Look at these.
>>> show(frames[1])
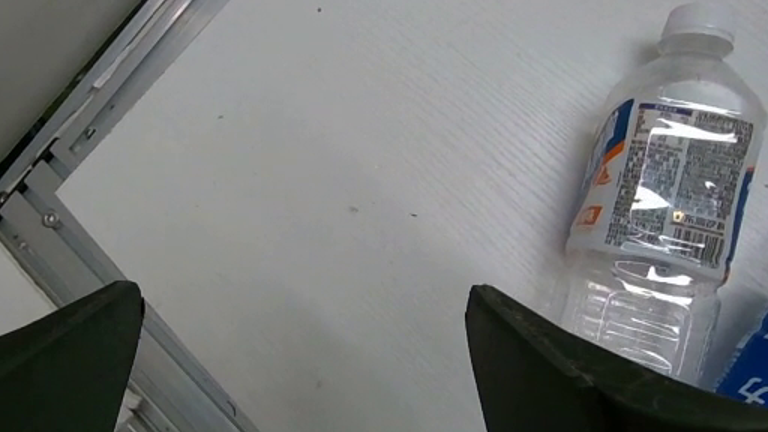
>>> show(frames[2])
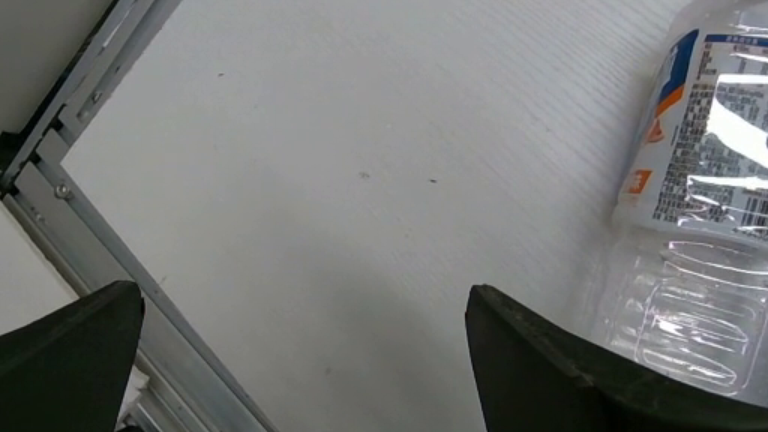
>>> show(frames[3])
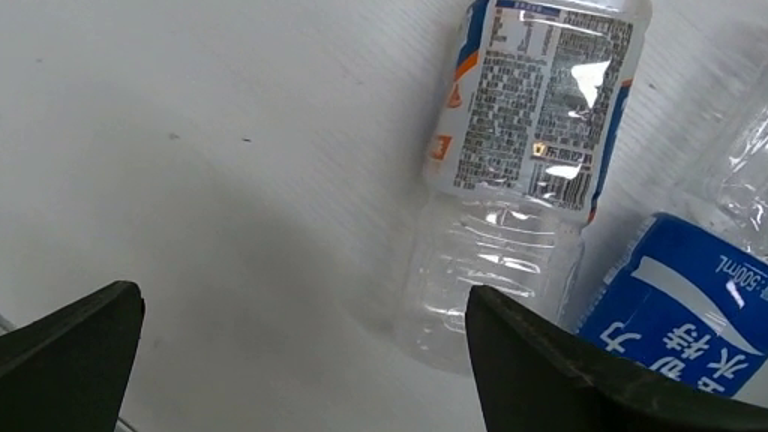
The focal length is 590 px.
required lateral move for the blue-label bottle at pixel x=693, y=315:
Right.
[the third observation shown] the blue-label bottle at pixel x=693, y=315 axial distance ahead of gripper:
3.0 cm.
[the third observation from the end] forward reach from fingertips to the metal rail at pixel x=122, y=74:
26.0 cm.
